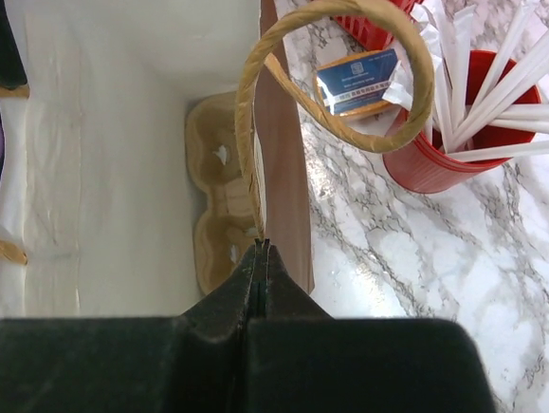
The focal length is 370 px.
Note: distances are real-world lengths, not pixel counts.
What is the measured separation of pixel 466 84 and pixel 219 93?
24.0 centimetres

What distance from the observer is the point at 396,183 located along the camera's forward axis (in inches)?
18.25

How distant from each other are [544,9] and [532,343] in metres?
0.414

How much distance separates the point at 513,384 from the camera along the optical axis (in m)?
0.422

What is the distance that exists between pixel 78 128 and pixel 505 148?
1.054 ft

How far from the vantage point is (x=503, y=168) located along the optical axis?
45.0 centimetres

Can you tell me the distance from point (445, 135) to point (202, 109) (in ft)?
0.773

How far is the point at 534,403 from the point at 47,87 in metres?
0.551

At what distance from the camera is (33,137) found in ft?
0.591

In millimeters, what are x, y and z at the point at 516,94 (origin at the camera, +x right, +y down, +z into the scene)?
(209, -97, 315)

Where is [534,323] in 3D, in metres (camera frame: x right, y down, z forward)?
(0.304, 0.136, 0.427)

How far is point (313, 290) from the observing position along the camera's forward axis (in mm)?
461

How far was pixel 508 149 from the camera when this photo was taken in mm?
304

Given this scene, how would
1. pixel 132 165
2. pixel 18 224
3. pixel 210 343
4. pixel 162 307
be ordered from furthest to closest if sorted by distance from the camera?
pixel 162 307 > pixel 132 165 > pixel 18 224 > pixel 210 343

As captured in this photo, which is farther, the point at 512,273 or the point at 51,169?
the point at 512,273

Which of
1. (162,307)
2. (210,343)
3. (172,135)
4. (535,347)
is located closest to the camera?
(210,343)

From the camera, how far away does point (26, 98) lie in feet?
0.570

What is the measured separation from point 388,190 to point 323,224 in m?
0.091

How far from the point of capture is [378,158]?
469 millimetres

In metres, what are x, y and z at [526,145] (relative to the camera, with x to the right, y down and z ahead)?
(0.201, -0.048, 0.290)

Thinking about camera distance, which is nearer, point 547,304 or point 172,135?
point 172,135

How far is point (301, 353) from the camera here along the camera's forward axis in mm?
32

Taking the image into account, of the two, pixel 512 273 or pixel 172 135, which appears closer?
pixel 172 135
